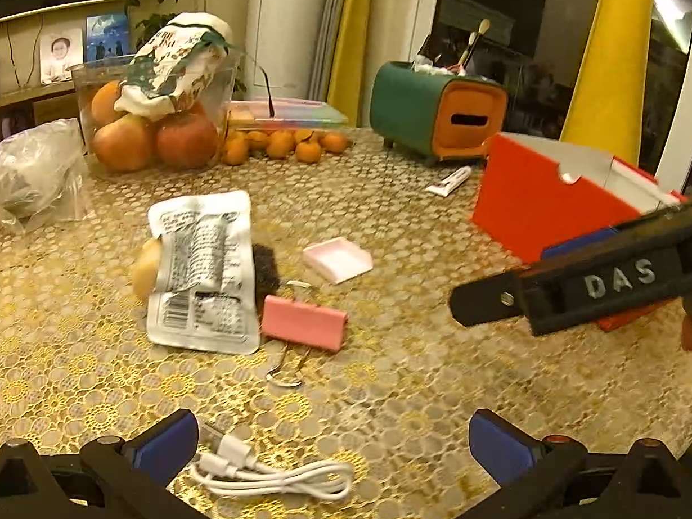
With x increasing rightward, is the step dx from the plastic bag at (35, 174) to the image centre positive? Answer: yes
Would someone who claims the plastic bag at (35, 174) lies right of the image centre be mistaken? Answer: yes
